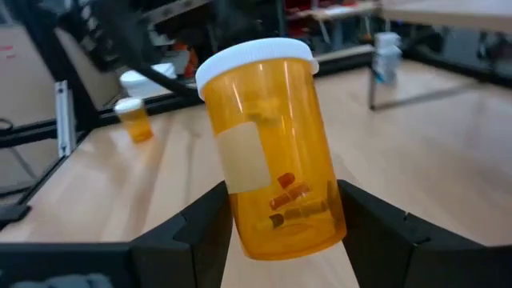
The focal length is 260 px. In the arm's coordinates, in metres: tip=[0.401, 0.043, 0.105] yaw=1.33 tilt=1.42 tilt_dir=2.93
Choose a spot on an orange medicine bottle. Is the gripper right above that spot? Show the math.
Orange medicine bottle: pixel (254, 78)
Spot straight below the gripper: (282, 189)
Error right in the picture ≈ -0.002 m
Error up in the picture ≈ -0.003 m
Picture right, in the arm's axes = (cos(yaw), sin(yaw)) = (cos(1.33), sin(1.33)) = (0.238, 0.971)
Picture up, in the arm's axes = (-sin(yaw), cos(yaw)) = (-0.971, 0.238)
Move = error right * picture right + error up * picture up = -0.002 * (0.238, 0.971) + (-0.003) * (-0.971, 0.238) = (0.002, -0.003) m
Target = tip + move = (0.401, 0.043) + (0.002, -0.003) = (0.403, 0.040) m
Length of the move = sqrt(0.002^2 + (-0.003)^2) = 0.004 m
Lined up (within 0.02 m)? 0.004 < 0.02, so yes
